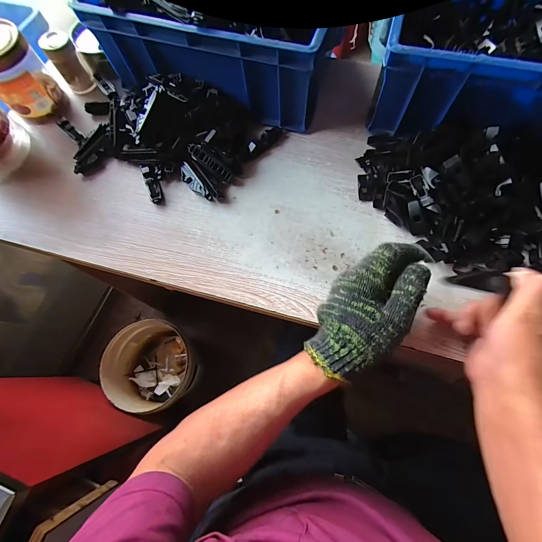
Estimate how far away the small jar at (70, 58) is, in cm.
46.7
